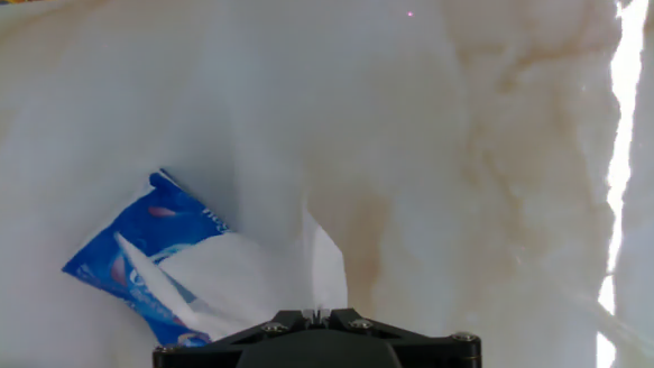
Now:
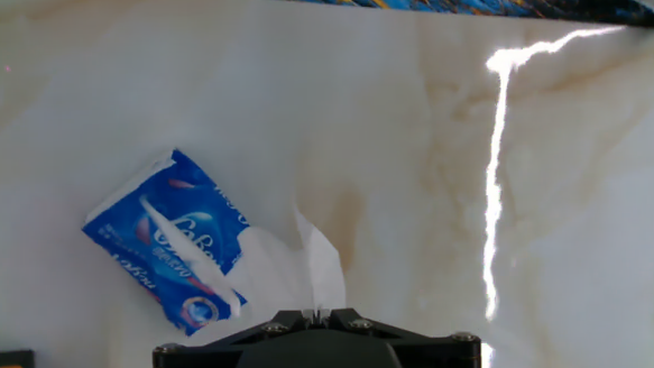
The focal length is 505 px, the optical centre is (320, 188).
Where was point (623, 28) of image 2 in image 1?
out of view
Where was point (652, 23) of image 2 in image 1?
out of view
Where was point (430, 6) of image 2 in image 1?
out of view
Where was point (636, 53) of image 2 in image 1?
out of view
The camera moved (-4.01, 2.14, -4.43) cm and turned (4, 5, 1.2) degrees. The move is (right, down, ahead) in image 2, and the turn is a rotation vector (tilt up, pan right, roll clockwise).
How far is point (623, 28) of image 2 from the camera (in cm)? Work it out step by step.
In image 1: out of view, so can't triangulate
Depth ≈ 54.5 cm
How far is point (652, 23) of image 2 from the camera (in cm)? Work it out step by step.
In image 1: out of view, so can't triangulate
Depth ≈ 55.0 cm
